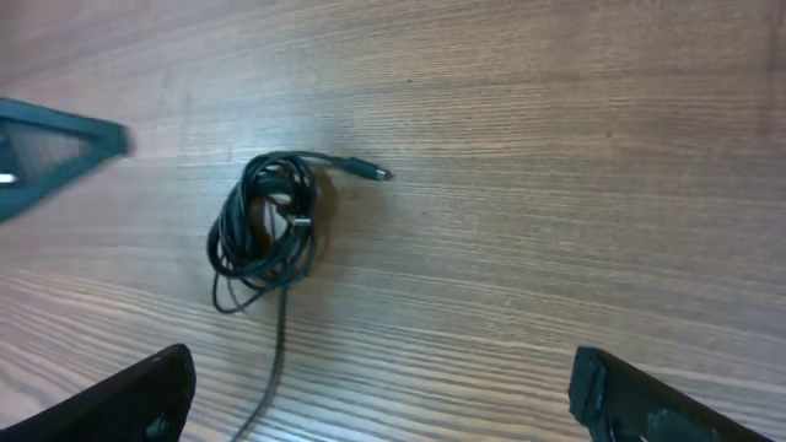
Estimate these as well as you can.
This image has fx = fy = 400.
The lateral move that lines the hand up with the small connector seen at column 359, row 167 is 24 mm left.
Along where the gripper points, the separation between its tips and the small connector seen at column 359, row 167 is 218 mm.
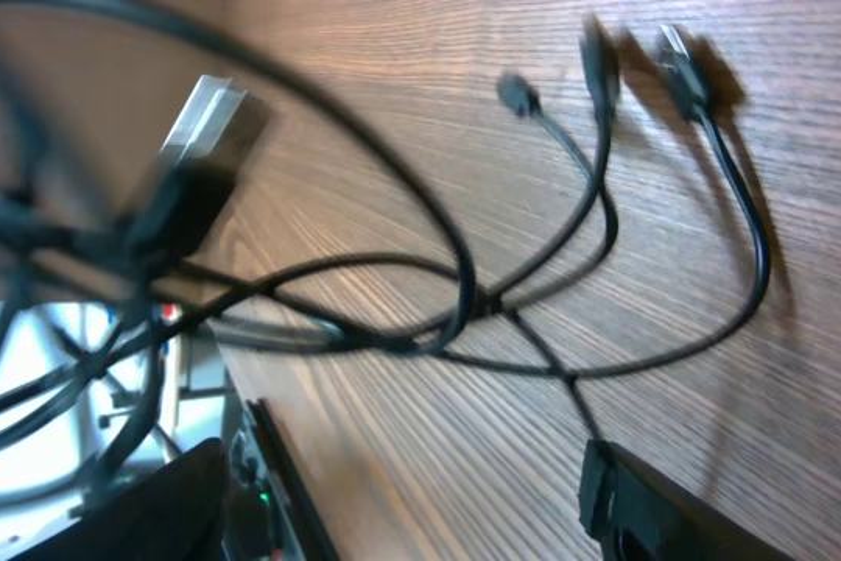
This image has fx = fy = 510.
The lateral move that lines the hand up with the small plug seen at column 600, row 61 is 67 mm right.
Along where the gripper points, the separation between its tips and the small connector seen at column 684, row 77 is 100 mm.
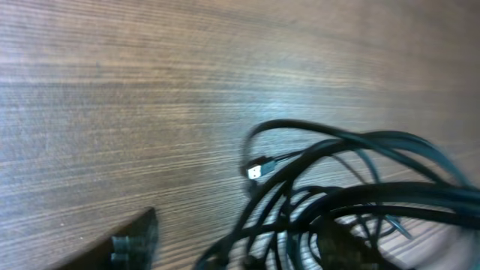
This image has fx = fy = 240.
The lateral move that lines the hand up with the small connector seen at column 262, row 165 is 21 mm right.
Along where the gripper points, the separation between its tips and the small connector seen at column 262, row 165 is 122 mm.
